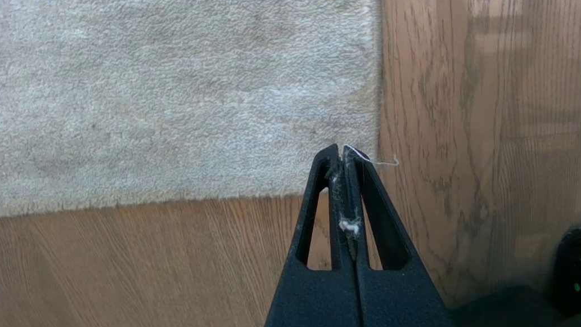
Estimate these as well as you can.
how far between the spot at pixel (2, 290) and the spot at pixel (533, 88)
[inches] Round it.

~33in

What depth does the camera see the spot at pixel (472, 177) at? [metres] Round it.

The camera is 0.45m from the spot at pixel (472, 177).

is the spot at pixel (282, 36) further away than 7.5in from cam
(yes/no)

yes

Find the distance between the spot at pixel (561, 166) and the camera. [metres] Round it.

I'd say 0.43m.

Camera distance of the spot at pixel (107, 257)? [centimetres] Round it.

Approximately 55cm.

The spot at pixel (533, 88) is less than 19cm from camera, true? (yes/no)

no

